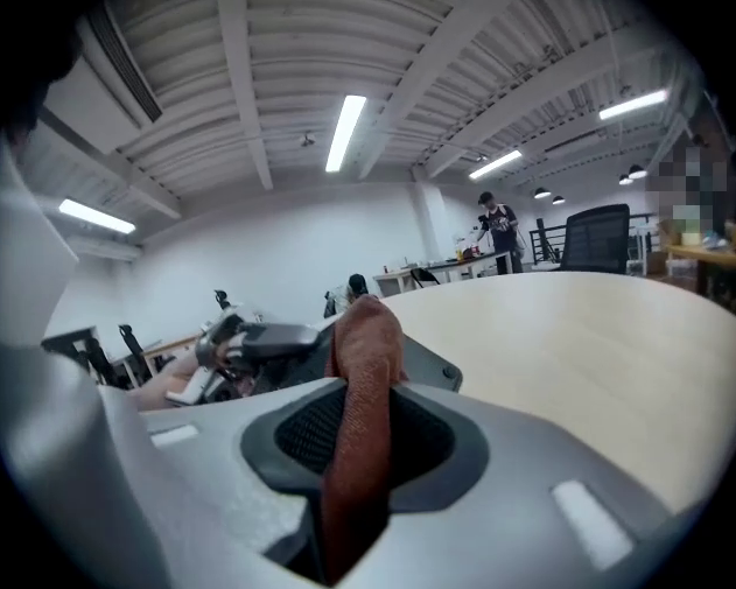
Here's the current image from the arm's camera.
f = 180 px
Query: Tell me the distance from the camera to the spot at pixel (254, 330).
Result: Roughly 0.15 meters.
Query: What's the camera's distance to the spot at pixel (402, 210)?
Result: Roughly 3.59 meters.
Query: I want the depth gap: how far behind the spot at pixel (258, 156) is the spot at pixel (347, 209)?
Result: Roughly 1.43 meters.
